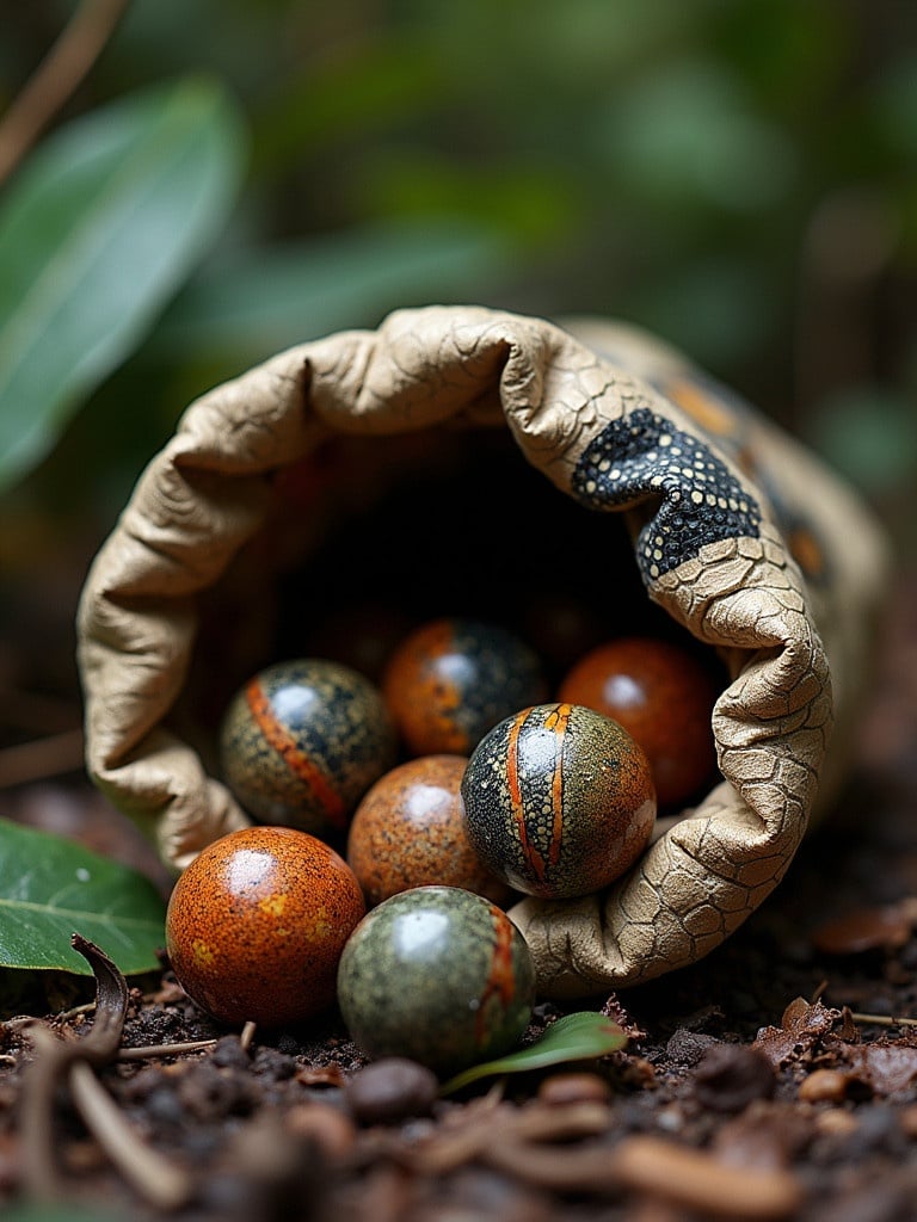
The speckled brown marble at (262, 925): how wide (m)? Number only.
0.018

The beige sack at (604, 454): how wide (m)? Number only.
0.073

Which is closer: the small pebble at (392, 1091), the pile of marbles at (430, 827)?
small pebble

Is the beige sack at (604, 454) nearer to the camera than the green leaf at (330, 287), or the other way round?
beige sack

